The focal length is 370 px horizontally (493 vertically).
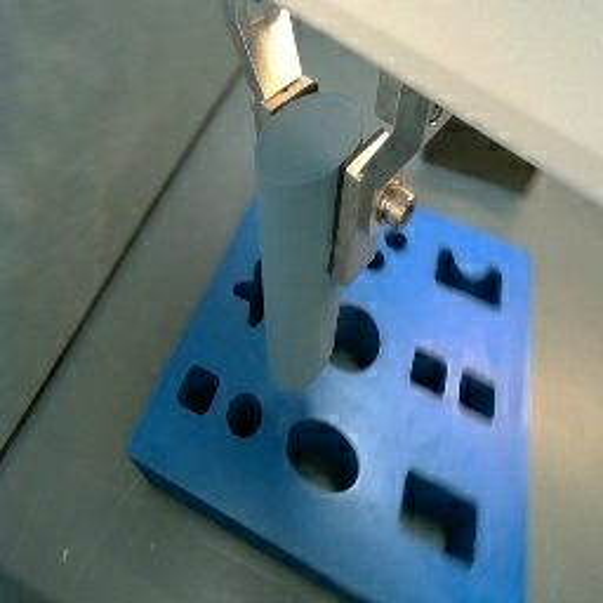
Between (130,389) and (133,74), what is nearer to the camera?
(130,389)

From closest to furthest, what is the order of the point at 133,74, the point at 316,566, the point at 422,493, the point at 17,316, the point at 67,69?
the point at 316,566 → the point at 422,493 → the point at 17,316 → the point at 67,69 → the point at 133,74

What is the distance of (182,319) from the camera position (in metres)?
0.319

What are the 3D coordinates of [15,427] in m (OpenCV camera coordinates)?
(-0.204, 0.068, 0.267)

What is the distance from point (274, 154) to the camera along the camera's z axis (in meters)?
0.115

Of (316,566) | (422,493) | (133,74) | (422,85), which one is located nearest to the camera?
(422,85)

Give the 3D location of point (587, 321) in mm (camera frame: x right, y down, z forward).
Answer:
(268, 12, 334)

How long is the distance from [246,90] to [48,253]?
287 millimetres

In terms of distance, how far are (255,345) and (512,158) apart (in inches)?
12.72

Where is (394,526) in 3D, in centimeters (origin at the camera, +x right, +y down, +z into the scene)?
(5.6, 9.4, 20.7)

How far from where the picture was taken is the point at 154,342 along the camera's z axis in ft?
1.011

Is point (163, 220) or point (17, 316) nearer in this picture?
point (17, 316)

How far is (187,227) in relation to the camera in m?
0.367

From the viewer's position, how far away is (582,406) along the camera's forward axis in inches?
11.69

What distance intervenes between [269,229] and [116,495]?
0.689 feet

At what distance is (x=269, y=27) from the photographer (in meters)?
0.122

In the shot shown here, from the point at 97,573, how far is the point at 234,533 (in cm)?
8.8

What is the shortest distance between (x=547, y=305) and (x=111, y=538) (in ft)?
1.274

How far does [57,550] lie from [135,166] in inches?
10.02

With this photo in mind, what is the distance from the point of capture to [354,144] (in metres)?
0.117

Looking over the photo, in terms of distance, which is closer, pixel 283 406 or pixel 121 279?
pixel 283 406

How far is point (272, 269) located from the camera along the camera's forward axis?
5.42 inches

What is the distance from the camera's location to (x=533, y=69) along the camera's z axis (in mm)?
60
